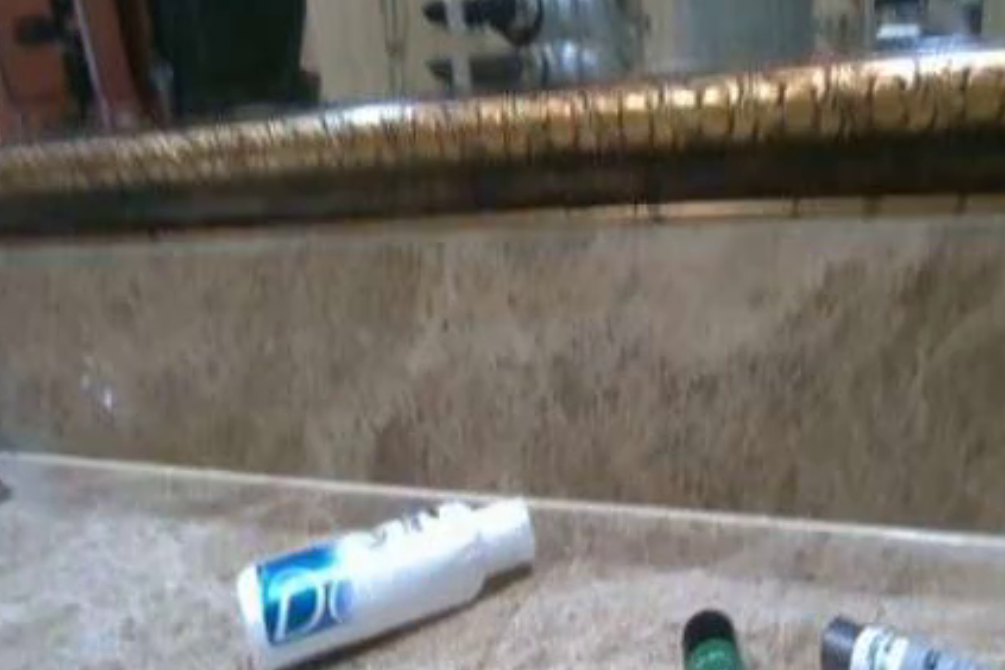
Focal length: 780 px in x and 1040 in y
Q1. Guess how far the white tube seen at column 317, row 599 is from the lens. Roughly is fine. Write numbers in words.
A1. thirty-five centimetres

